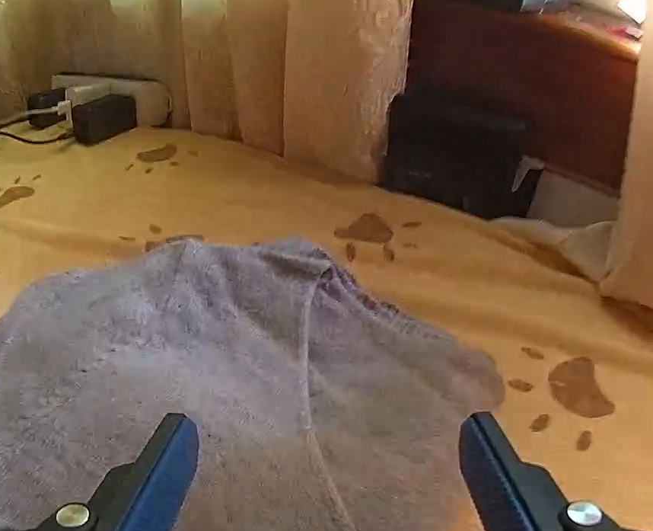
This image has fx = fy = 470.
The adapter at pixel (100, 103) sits 18 inches from the camera.
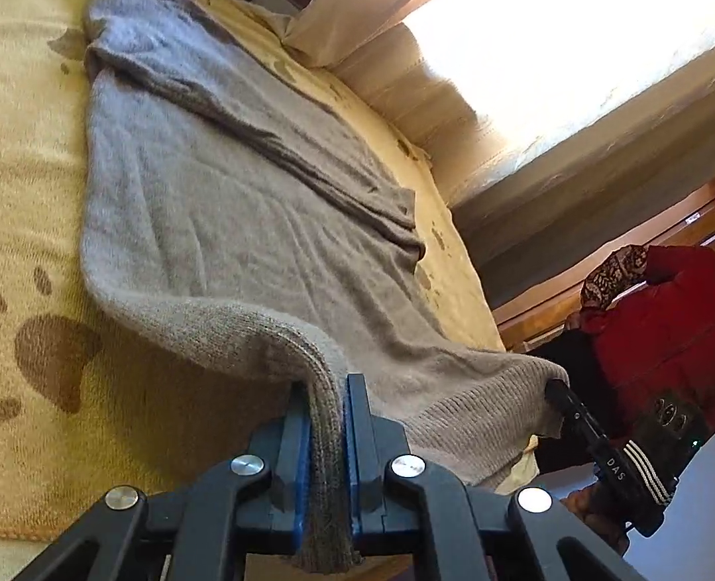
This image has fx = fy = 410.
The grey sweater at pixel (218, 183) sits 10 inches from the camera.
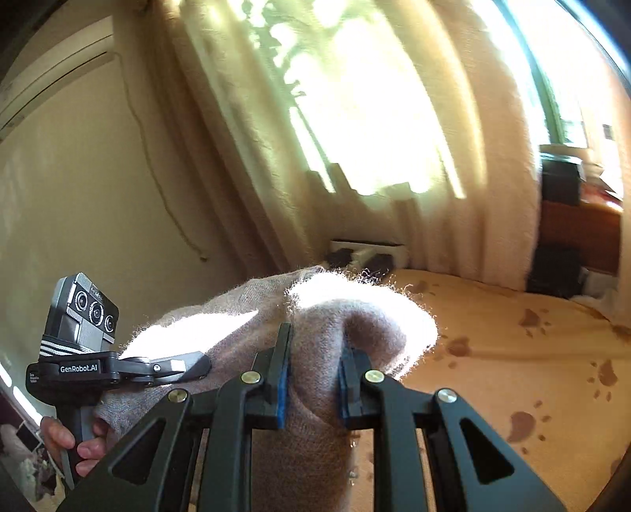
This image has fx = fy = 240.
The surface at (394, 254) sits 21 inches from the camera.
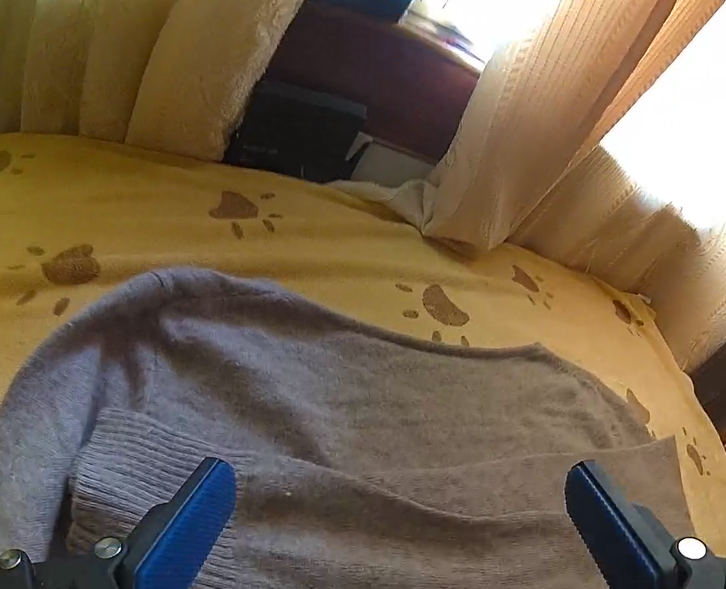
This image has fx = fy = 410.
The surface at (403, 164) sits 15 inches from the camera.
